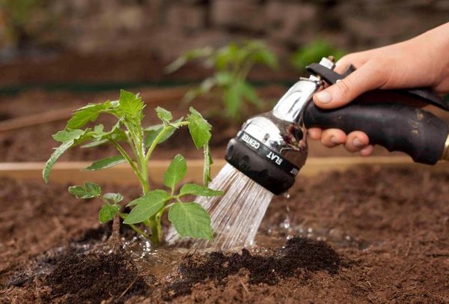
The estimated length of the black rubber grip at pixel (388, 126) is 12 centimeters.
Physically, the nozzle spray head at pixel (275, 139) is about 11 centimeters in length.
From where the picture was taken, the nozzle spray head at pixel (275, 139) is about 64 centimeters away.
The breadth of the black rubber grip at pixel (388, 126) is about 4 centimeters.
